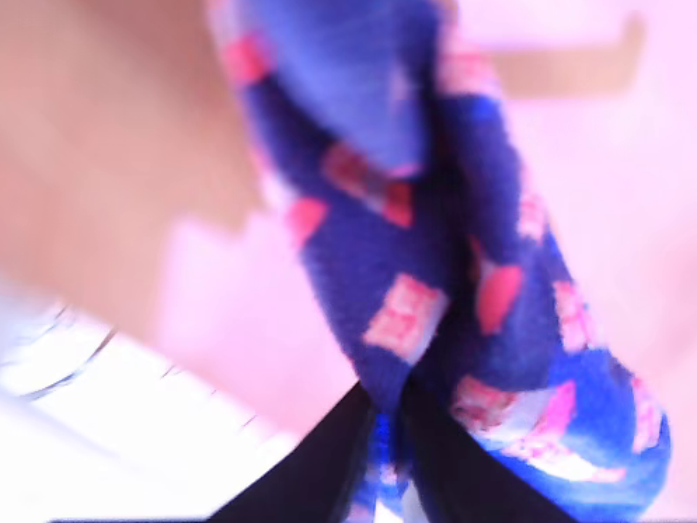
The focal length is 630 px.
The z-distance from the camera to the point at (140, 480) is 250 millimeters.
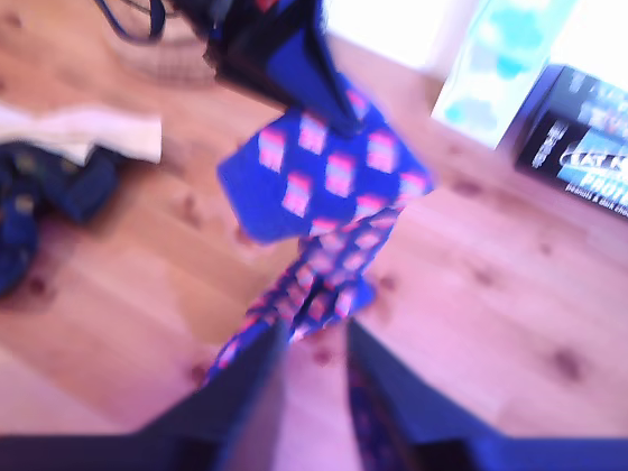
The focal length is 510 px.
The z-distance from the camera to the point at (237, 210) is 271 millimeters.
